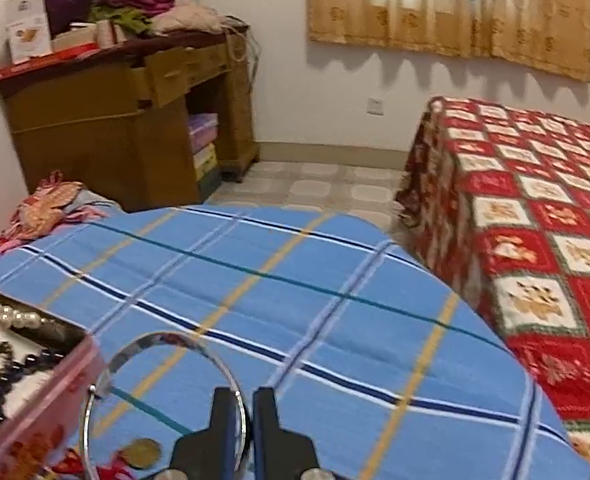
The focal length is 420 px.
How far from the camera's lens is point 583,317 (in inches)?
12.20

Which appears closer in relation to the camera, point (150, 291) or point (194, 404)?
point (194, 404)

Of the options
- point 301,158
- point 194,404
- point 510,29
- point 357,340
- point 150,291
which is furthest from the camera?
point 301,158

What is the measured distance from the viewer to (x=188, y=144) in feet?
4.761

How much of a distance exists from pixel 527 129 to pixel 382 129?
1315 mm

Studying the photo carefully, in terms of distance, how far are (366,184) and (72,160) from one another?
1.390 m

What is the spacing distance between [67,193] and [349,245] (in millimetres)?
1125

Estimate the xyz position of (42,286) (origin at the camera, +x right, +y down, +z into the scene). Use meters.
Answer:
(-0.247, 0.040, 0.351)

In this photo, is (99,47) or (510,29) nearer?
(99,47)

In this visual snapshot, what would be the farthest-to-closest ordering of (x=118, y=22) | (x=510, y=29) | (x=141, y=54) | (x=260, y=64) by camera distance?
(x=260, y=64), (x=510, y=29), (x=118, y=22), (x=141, y=54)

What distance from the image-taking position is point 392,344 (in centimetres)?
27.4

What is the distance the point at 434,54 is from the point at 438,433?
82.52 inches

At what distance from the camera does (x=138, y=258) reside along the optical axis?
0.388 metres

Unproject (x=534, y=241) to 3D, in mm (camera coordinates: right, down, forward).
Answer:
(285, -8, 432)

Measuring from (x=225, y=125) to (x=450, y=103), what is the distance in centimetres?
116.1

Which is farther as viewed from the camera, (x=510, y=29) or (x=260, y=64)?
(x=260, y=64)

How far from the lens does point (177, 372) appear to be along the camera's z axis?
0.874 ft

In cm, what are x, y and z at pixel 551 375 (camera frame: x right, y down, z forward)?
(20.3, 9.5, 26.3)

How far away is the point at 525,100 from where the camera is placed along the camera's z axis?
1.885 metres

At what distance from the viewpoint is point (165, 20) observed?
1384 millimetres

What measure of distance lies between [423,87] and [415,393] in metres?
2.072

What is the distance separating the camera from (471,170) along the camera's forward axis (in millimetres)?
634

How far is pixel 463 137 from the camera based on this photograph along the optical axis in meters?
0.796
